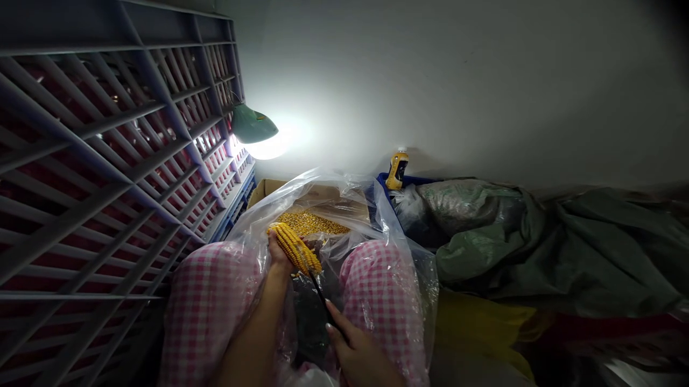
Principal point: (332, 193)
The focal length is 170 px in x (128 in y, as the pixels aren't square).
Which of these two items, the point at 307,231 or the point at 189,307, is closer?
the point at 189,307

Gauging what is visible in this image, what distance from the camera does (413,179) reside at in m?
0.82

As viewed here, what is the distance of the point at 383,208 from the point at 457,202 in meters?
0.31

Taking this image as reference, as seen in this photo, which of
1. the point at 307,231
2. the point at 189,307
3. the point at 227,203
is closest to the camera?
the point at 189,307

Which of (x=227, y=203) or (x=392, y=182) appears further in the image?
(x=392, y=182)

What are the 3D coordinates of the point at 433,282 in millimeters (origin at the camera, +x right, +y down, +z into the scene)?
(177, 207, 296)

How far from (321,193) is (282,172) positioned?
215 millimetres

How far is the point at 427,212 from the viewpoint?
65.9 centimetres

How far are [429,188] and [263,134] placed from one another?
65.4cm

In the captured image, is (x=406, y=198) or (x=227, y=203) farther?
(x=406, y=198)

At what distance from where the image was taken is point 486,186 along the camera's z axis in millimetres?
583

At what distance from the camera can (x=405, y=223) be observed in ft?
2.04

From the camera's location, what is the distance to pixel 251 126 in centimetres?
35.8

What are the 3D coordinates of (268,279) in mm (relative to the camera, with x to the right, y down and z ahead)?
(-125, 224, 330)

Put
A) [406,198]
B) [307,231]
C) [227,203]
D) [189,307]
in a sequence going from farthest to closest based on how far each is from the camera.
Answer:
[307,231] → [406,198] → [227,203] → [189,307]

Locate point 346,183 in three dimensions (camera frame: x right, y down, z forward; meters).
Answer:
(0.052, -0.053, 0.672)

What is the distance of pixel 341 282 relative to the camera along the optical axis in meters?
0.39

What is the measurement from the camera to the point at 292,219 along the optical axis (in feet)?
2.60

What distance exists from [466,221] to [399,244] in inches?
14.25

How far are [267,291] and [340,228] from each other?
0.53 metres

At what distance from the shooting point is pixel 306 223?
0.78m

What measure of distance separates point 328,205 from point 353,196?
6.61 inches

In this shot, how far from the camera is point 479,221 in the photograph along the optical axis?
1.771ft
